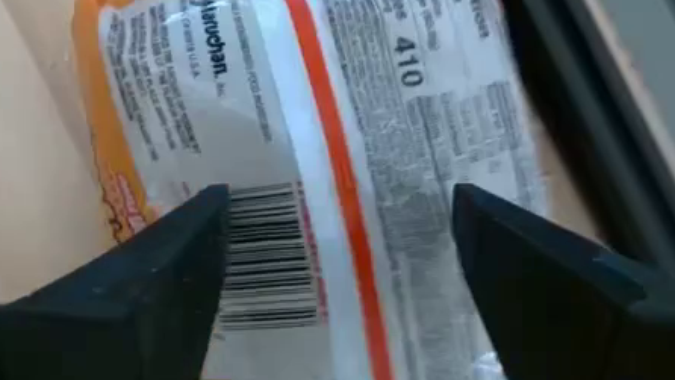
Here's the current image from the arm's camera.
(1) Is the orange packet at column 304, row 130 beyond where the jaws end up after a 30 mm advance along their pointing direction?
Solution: No.
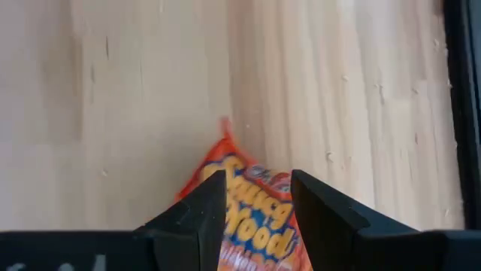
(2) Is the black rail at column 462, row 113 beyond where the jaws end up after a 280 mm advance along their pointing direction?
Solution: No.
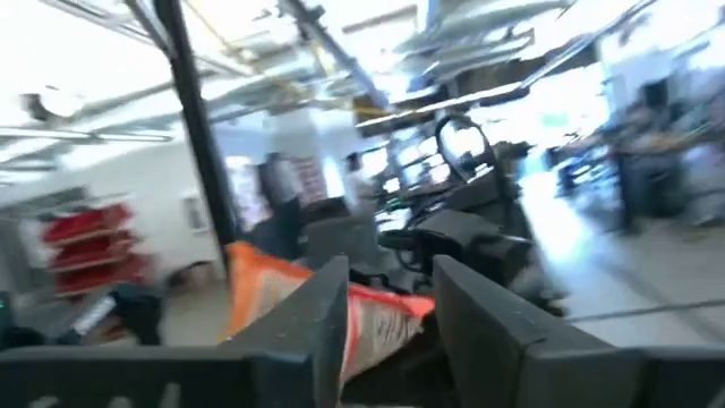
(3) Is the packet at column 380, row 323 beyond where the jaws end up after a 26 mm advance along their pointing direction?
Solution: Yes.
